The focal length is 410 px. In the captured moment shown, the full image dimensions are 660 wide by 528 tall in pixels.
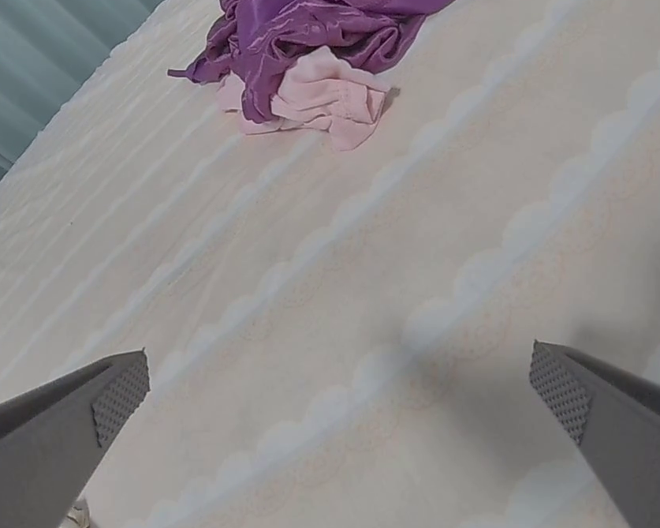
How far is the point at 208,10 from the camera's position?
584 mm

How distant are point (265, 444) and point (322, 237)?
0.351 ft

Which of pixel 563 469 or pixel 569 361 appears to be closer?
pixel 569 361

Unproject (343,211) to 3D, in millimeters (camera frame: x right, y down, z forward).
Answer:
(7, -28, 223)

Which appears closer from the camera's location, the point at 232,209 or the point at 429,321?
the point at 429,321

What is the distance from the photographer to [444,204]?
0.188 meters

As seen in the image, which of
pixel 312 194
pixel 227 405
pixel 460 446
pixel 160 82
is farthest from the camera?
pixel 160 82

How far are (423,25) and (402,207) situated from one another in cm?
14.9

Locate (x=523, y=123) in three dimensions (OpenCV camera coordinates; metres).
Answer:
(0.095, -0.064, 0.179)

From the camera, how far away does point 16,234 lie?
61.6 cm

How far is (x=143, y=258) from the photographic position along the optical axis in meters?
0.320

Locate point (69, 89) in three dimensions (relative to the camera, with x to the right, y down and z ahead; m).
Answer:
(-0.942, -0.571, 1.212)

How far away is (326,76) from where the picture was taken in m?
0.224

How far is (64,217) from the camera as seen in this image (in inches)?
19.33

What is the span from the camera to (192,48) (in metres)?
0.525

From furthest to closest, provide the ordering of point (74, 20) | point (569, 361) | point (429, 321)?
point (74, 20) → point (429, 321) → point (569, 361)

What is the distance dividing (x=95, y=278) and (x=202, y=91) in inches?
8.84

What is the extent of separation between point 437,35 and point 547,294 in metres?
0.187

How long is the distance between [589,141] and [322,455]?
0.176 meters

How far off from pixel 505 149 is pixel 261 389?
0.542 ft

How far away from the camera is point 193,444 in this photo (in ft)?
0.695

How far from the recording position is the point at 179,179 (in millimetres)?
343

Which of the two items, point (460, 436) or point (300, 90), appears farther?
point (300, 90)
